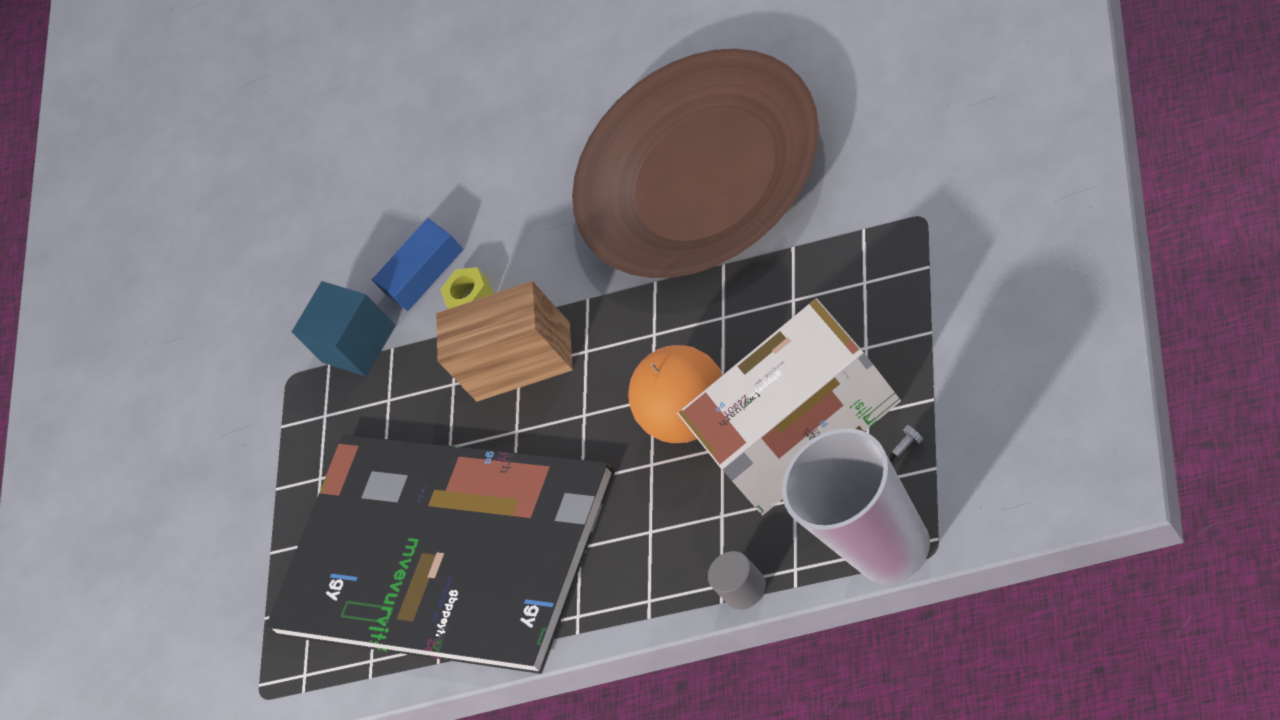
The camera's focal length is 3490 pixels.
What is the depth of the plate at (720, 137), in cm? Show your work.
Physical span ≈ 19.4 cm
Opposite edges: (600, 258), (790, 68)
Span in pixels = √((790 − 600)² + (258 − 68)²) = 269 px
Depth = focal length × physical span ÷ span in pixels = 3490 × 19.4 ÷ 269 = 251.7 cm
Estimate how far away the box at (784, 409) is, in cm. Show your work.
Physical span ≈ 11.9 cm
Opposite edges: (719, 464), (859, 348)
Span in pixels = √((859 − 719)² + (464 − 348)²) = 182 px
Depth = focal length × physical span ÷ span in pixels = 3490 × 11.9 ÷ 182 = 228.2 cm
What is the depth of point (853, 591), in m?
2.27
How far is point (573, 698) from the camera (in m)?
3.17
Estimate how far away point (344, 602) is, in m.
2.44
